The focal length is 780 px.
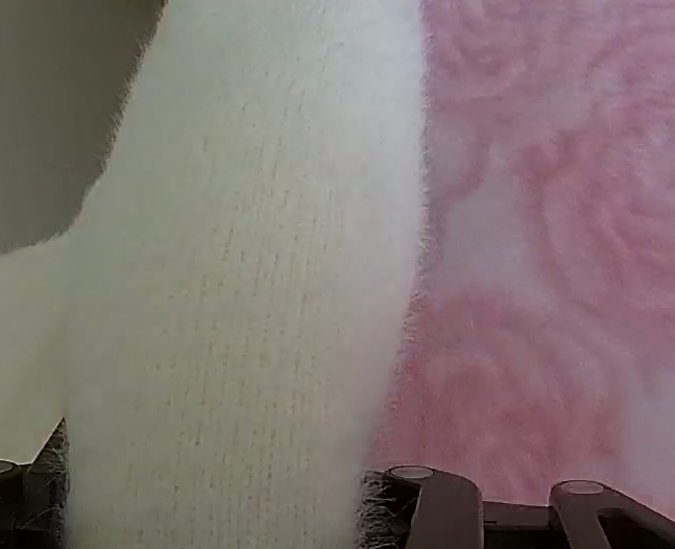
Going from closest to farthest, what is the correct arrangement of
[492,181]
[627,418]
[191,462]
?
[191,462]
[627,418]
[492,181]

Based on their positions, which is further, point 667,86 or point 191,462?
point 667,86

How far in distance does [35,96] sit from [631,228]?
1.263 m

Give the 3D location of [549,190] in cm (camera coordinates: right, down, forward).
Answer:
(8.2, -3.1, 29.0)

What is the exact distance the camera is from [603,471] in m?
0.253

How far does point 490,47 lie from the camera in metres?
0.318

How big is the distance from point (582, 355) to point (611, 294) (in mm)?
24

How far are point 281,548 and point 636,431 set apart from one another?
0.610 ft

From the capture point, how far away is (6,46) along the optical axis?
1.289 m

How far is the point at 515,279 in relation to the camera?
0.294m

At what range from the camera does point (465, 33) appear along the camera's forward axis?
0.328 m

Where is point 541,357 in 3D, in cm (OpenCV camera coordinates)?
(7.6, 3.0, 28.0)

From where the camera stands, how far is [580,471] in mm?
259

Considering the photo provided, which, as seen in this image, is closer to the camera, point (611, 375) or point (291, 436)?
point (291, 436)

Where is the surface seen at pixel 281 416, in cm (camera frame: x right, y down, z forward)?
(-0.7, 1.9, 10.3)

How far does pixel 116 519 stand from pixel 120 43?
1514 millimetres

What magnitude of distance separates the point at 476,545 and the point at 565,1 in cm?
26.8

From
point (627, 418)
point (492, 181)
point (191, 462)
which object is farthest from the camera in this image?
point (492, 181)

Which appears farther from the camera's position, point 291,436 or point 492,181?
point 492,181

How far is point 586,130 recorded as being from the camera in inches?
11.13

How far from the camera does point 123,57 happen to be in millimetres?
1464

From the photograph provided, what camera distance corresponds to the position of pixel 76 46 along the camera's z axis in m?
1.399

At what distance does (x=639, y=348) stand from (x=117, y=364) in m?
0.201
